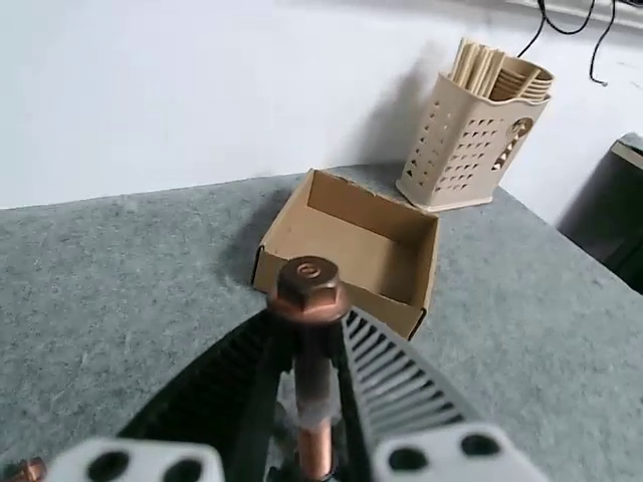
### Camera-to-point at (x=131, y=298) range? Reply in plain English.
It's about 14.7 inches away.

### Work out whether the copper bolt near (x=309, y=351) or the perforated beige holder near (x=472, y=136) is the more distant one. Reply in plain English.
The perforated beige holder.

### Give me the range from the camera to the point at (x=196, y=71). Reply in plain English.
I'd say 16.8 inches.

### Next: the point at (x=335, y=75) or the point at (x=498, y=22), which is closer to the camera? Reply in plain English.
The point at (x=335, y=75), by the look of it.

